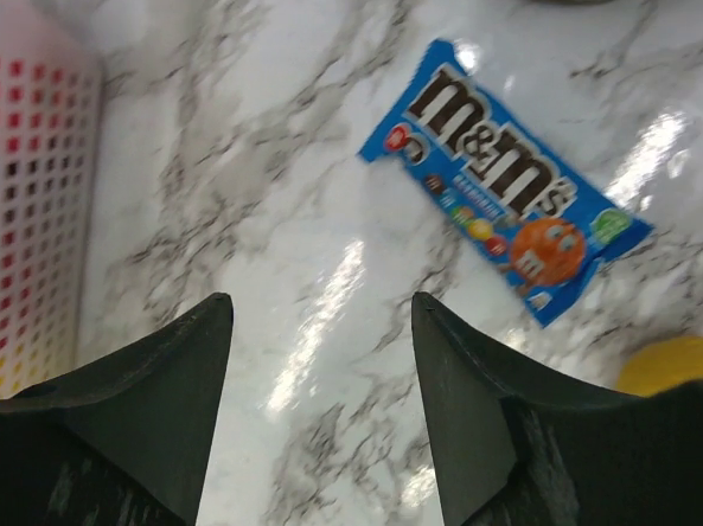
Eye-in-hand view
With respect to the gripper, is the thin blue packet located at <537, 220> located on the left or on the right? Right.
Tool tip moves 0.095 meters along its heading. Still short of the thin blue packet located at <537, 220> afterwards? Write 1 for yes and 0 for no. 0
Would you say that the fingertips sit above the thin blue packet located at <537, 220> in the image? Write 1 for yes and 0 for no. 0.
